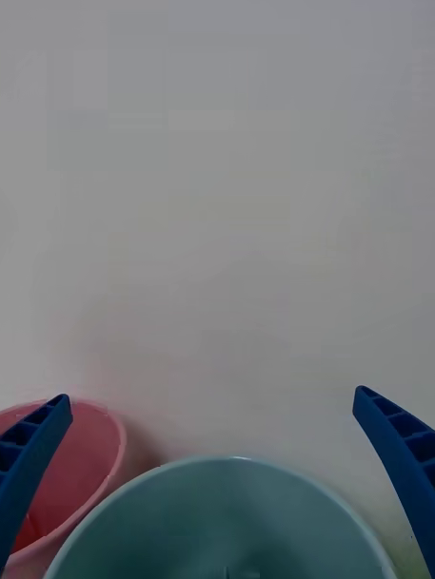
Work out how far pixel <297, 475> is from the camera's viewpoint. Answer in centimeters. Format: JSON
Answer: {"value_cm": 22.5}
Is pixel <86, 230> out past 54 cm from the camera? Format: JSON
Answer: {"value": false}
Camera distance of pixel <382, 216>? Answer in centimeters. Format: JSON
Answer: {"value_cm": 18.7}
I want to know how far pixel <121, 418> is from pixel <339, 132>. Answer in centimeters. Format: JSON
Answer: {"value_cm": 28.2}
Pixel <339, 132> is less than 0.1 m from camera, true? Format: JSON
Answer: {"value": false}
